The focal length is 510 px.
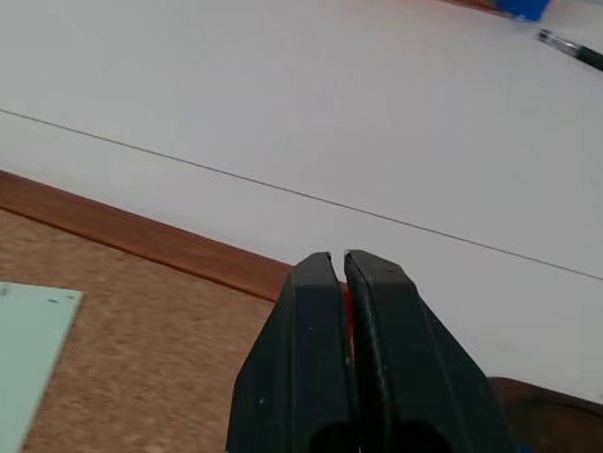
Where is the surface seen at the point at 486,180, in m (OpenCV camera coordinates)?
(0.099, -0.025, 0.271)

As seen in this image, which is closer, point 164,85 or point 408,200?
point 408,200

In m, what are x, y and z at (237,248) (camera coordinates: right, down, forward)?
(-0.025, 0.009, 0.197)

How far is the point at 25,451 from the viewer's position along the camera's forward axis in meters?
0.136

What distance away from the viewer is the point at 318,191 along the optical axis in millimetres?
245

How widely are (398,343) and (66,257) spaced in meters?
0.154

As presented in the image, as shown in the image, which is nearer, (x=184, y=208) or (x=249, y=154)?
(x=184, y=208)

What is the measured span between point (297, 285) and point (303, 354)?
1.6 cm

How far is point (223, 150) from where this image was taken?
0.256 meters

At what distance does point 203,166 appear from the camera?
24.5 cm

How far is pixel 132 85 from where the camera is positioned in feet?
0.930

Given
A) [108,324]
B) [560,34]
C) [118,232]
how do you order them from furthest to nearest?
[560,34]
[118,232]
[108,324]

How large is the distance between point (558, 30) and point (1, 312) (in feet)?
1.541

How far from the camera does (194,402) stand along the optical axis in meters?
0.154

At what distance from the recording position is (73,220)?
0.195 meters

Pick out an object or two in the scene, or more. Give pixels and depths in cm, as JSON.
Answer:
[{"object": "tray", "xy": [576, 430], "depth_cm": 16.5}]

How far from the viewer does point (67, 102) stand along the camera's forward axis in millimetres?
264

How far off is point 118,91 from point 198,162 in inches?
2.94
